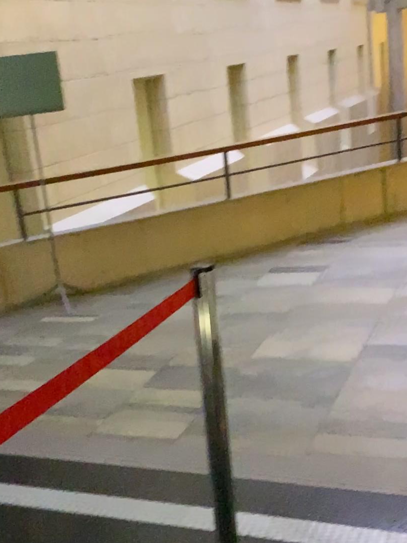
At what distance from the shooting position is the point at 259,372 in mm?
4247

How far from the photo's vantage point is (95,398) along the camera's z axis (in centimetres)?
417

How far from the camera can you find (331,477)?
3090 mm

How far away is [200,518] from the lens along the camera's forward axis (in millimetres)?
2883

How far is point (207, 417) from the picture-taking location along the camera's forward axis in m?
2.27

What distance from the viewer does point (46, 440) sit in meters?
3.58

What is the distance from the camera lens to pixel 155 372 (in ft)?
14.6

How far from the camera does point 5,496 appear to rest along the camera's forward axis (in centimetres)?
313
